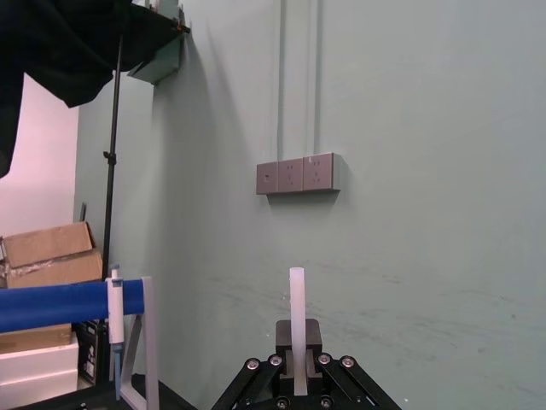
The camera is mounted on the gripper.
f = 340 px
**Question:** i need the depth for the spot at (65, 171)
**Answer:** About 235.8 centimetres from the camera.

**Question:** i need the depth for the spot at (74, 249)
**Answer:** About 163.7 centimetres from the camera.

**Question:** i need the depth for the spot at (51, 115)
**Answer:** About 230.8 centimetres from the camera.

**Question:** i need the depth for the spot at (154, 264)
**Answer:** About 143.9 centimetres from the camera.

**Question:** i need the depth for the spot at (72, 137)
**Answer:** About 239.3 centimetres from the camera.

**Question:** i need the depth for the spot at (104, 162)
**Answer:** About 201.7 centimetres from the camera.

